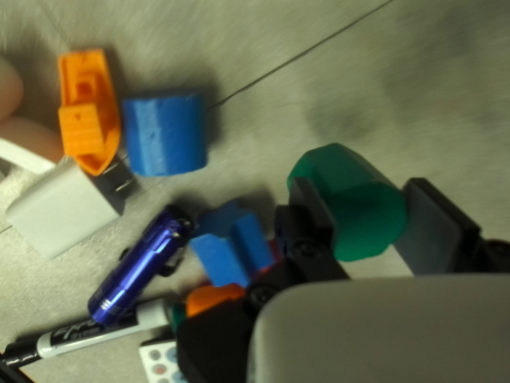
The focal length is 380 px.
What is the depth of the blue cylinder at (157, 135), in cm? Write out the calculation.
Real size ≈ 4.2 cm
Endpoints: (125, 139), (204, 131)
Size in pixels = √((204 - 125)² + (139 - 131)²) = 79 px
Depth = focal length · real size / size in pixels = 380 · 4.2 / 79 = 20.2 cm
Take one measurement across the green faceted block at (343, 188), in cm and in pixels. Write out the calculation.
Real size ≈ 5.2 cm
Endpoints: (317, 148), (384, 249)
Size in pixels = √((384 - 317)² + (249 - 148)²) = 121 px
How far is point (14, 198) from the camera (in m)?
0.232
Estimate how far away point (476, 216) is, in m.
0.272
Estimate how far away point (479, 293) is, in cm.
7.8
